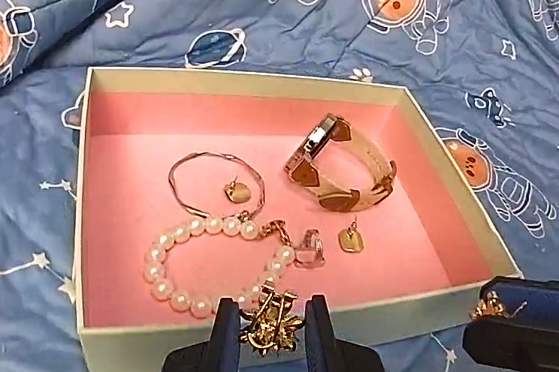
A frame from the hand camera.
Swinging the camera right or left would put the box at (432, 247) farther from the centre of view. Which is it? left
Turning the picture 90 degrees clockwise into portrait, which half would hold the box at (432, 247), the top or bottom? bottom
